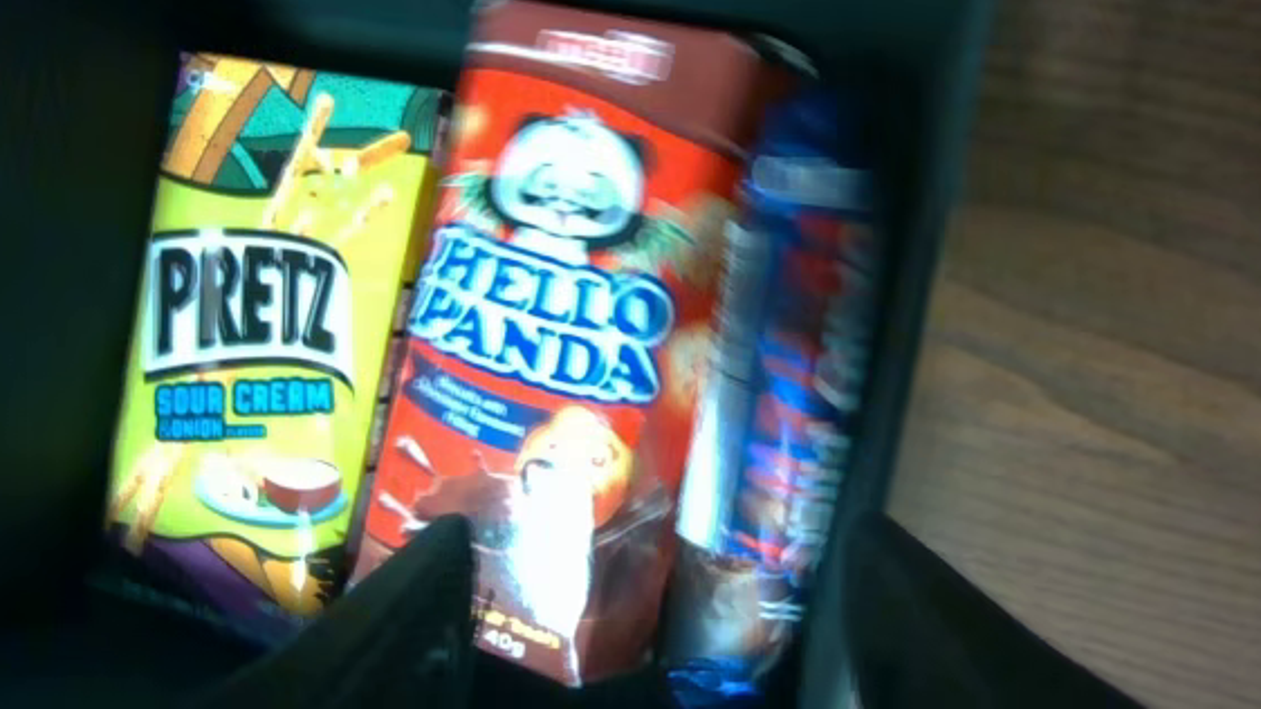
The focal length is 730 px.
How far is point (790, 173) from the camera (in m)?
0.153
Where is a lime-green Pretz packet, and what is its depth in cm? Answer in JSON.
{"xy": [295, 180], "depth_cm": 18.3}
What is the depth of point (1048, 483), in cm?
17.7
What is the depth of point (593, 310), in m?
0.151
